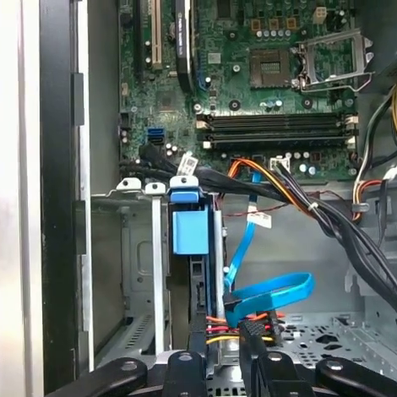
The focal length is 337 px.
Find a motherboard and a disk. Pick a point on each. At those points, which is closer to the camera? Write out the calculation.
Motherboard: at (272, 76), depth: about 34.7 cm
Disk: at (203, 279), depth: about 20.8 cm
Depths: 20.8 < 34.7
Answer: disk
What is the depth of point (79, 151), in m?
0.197
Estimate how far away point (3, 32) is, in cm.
37.9
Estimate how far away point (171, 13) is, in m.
0.349
